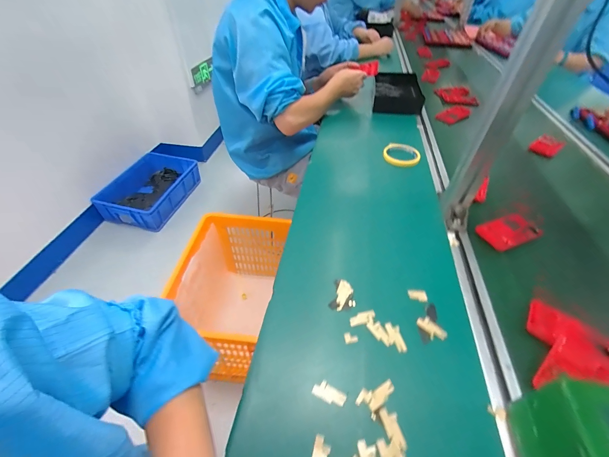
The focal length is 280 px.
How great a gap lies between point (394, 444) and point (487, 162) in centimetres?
44.5

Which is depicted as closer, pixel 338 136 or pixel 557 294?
pixel 557 294

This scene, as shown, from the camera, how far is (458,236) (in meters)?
0.522

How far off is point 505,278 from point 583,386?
0.234 m

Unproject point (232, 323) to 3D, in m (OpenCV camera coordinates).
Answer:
(-0.295, 0.390, 1.133)

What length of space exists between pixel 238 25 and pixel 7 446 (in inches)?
34.91

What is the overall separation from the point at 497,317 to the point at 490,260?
111 millimetres

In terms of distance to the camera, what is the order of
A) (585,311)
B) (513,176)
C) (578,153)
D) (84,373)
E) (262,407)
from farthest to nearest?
(578,153), (513,176), (585,311), (262,407), (84,373)

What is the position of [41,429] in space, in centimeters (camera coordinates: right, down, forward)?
(-15.0, 11.5, 15.7)

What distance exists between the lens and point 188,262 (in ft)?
3.022

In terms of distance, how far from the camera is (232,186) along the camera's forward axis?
5.992 feet

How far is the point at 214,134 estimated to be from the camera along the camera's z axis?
1932 millimetres

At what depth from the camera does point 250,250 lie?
1.152m

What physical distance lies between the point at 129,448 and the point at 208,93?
1.857 meters

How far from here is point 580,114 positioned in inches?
34.69

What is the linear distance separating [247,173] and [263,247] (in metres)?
0.303

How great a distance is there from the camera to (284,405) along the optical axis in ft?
1.088

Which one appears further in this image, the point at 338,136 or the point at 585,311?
the point at 338,136

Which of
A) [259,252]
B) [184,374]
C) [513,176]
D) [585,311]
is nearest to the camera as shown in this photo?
[184,374]

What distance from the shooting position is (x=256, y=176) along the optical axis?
1.047 meters

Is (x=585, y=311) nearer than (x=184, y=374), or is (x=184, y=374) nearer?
(x=184, y=374)

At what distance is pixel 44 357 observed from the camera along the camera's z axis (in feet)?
0.598

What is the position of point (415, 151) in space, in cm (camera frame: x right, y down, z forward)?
(28.8, -20.0, 71.3)
